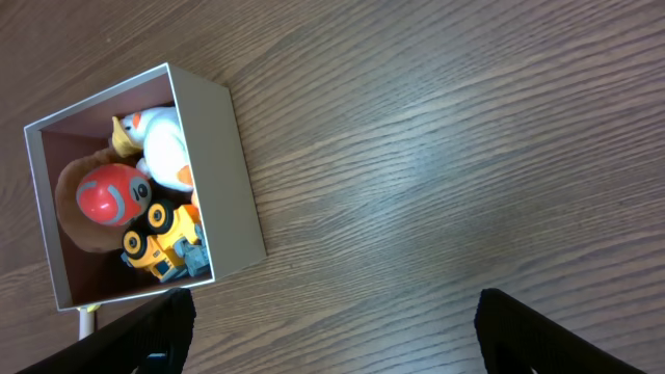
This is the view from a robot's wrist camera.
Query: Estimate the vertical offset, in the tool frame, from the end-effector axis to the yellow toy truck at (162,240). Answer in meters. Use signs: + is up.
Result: -0.115
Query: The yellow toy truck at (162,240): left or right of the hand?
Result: left
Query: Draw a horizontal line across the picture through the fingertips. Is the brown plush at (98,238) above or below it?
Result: above
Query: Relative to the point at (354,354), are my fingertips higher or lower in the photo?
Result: higher
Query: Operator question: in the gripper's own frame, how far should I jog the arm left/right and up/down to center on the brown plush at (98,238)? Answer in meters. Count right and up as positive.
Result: -0.237, -0.119
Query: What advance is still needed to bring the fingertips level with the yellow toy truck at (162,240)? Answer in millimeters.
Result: 205
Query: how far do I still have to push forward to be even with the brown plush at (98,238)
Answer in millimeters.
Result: 214
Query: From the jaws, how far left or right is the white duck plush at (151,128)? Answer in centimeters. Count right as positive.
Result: -17.5
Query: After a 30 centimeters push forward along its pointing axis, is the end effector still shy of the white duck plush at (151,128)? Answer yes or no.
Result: no
